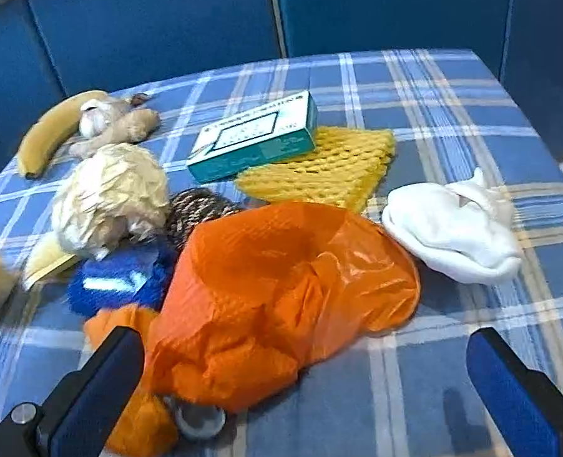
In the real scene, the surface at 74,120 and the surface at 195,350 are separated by 36.4 cm, point to point.
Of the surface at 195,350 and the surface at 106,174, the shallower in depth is the surface at 195,350.
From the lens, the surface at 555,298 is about 15.8 cm away.
